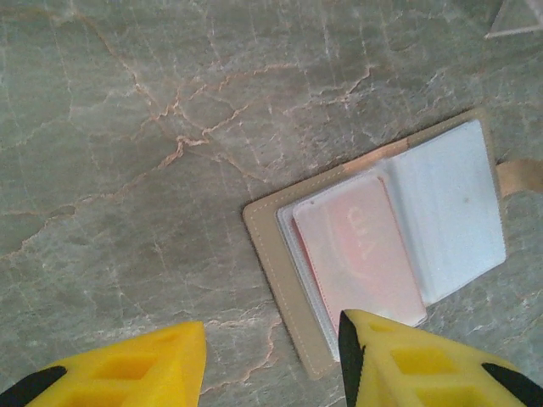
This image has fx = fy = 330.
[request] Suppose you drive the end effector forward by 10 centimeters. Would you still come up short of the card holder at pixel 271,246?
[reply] No.
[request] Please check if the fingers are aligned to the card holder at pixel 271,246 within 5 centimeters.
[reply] Yes.
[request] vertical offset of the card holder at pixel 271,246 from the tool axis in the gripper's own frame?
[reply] Down by 2.3 centimeters.
